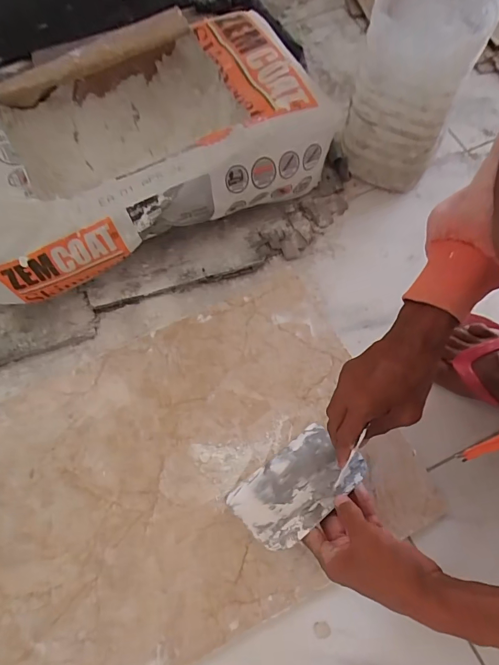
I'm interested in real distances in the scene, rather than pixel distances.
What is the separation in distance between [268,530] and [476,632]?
7.60 inches

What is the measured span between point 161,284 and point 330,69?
1.681 feet

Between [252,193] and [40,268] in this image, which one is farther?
[252,193]

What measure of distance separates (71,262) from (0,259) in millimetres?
70

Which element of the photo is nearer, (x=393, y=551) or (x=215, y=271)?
(x=393, y=551)

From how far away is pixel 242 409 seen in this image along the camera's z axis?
1.561ft

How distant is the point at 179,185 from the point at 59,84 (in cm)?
25.6

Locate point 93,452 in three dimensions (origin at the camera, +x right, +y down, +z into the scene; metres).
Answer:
(-0.181, 0.147, 0.458)

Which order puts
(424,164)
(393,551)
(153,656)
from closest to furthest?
1. (393,551)
2. (153,656)
3. (424,164)

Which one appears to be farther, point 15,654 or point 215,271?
point 215,271

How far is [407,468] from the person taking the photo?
43.7cm

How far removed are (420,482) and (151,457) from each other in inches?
12.40

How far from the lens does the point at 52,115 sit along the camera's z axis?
2.065 ft

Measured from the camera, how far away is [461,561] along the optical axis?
392mm

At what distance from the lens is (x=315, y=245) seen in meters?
0.596

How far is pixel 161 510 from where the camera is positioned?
1.383 feet

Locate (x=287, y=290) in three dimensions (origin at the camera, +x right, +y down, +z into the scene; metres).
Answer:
(0.055, -0.046, 0.557)

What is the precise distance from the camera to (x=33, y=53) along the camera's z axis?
0.768 metres

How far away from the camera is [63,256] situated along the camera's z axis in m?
0.479

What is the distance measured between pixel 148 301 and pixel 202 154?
0.610 feet

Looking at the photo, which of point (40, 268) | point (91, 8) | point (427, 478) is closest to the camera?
point (427, 478)

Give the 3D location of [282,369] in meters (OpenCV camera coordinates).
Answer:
(0.044, 0.054, 0.500)

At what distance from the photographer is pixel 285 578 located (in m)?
0.382
